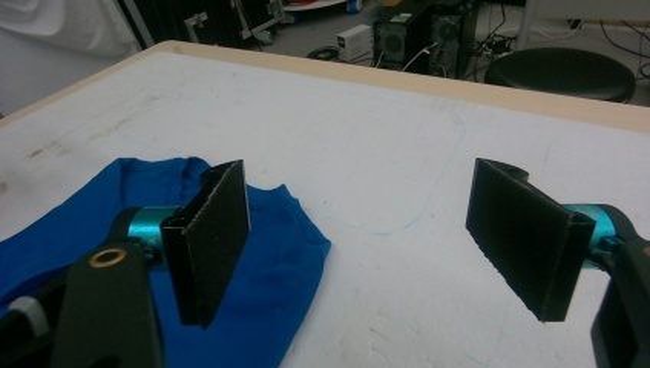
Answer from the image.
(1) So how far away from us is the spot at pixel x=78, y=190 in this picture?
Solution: 33.0 cm from the camera.
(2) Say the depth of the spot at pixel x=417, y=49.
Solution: 157.7 cm or so.
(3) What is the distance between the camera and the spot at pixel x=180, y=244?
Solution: 7.1 cm or so.
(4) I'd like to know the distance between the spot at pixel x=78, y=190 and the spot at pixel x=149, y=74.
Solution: Approximately 30.2 cm.
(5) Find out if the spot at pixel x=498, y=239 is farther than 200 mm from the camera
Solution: No
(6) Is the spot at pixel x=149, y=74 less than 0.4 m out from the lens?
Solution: No
